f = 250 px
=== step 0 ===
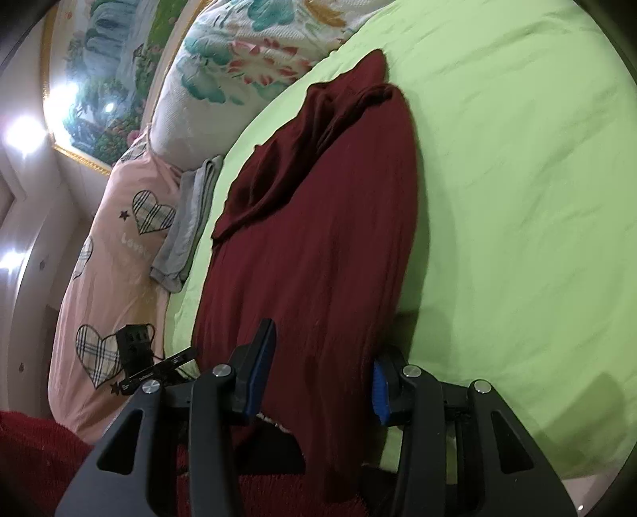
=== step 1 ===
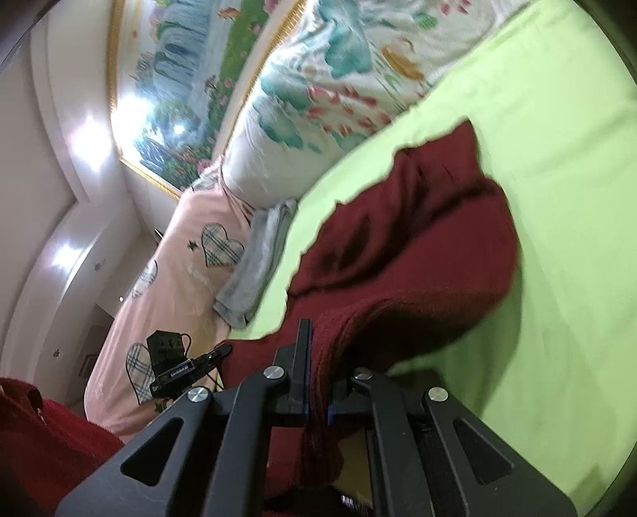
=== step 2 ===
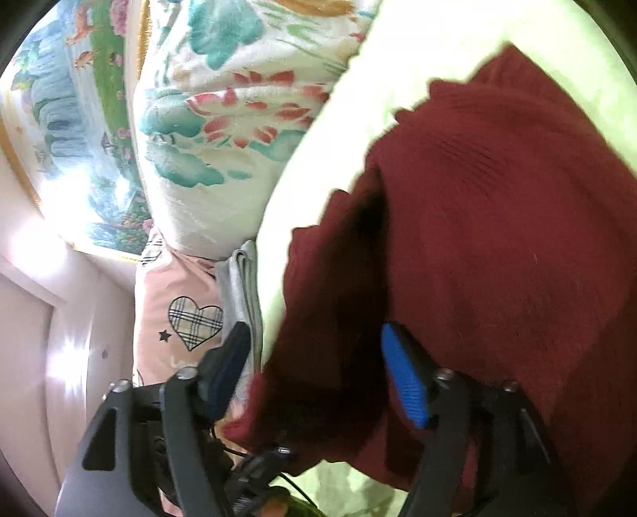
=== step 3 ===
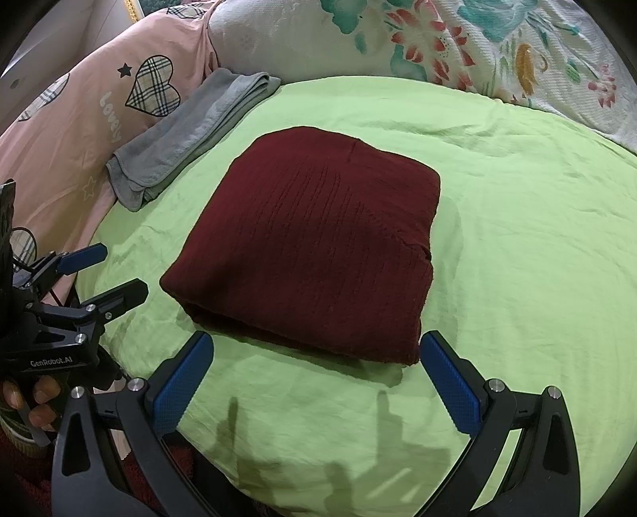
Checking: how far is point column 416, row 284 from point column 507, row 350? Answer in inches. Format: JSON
{"estimate_in": 3.9}
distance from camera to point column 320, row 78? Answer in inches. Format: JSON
{"estimate_in": 19.3}
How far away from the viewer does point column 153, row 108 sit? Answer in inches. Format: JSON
{"estimate_in": 18.9}
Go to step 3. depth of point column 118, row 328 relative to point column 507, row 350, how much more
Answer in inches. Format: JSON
{"estimate_in": 4.6}
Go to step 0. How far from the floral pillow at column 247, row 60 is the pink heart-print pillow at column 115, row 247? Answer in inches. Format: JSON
{"estimate_in": 29.0}
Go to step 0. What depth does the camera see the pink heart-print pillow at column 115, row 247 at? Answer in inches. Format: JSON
{"estimate_in": 25.8}
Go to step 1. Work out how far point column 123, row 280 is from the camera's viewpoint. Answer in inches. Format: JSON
{"estimate_in": 98.7}
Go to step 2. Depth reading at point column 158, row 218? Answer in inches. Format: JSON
{"estimate_in": 26.9}
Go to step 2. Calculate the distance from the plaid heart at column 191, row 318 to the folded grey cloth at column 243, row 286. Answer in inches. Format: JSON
{"estimate_in": 11.2}
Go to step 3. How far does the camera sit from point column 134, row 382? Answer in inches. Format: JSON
{"estimate_in": 2.5}
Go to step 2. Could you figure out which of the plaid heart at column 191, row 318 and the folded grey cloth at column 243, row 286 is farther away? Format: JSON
{"estimate": "plaid heart"}
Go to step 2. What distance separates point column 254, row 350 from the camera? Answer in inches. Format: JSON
{"estimate_in": 24.4}
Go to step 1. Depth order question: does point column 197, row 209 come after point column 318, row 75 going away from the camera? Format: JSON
{"estimate": true}
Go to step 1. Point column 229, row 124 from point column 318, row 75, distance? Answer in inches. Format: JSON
{"estimate_in": 25.9}
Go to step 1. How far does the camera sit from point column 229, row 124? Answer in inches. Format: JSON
{"estimate_in": 38.7}
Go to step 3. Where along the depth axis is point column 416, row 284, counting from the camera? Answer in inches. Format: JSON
{"estimate_in": 5.9}
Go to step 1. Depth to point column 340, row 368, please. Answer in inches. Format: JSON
{"estimate_in": 3.5}
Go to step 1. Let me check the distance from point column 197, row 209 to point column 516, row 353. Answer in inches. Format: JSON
{"estimate_in": 43.0}
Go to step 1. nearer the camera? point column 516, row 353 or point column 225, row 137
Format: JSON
{"estimate": "point column 516, row 353"}
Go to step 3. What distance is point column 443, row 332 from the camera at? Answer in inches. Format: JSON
{"estimate_in": 6.8}
